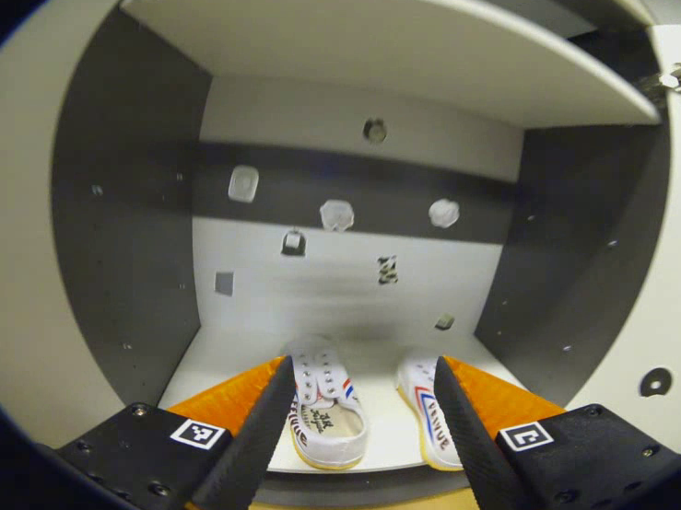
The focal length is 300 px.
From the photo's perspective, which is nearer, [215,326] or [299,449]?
[299,449]

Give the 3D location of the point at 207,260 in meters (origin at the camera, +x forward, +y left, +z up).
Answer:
(0.396, 0.192, -0.011)

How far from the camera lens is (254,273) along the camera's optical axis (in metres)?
0.41

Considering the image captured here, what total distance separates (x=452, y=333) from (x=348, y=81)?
49.0 cm

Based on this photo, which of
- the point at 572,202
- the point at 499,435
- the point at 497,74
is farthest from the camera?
the point at 572,202

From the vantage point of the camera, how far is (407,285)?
17.48 inches

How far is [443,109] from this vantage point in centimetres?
34.6

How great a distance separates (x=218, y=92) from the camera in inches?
12.15

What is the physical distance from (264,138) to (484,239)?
368 mm

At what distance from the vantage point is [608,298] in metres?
0.22

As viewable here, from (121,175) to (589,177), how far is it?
19.35 inches

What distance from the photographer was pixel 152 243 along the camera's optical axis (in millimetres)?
263

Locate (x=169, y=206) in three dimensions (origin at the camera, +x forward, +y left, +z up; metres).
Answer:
(0.293, 0.198, 0.058)

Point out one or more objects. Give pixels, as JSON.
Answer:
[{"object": "shoe cabinet", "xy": [9, 268]}]

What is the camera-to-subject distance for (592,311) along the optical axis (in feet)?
0.80

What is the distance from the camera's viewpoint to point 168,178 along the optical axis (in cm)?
27.5

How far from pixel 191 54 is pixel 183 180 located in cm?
17.5

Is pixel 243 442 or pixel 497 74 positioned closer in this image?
pixel 243 442
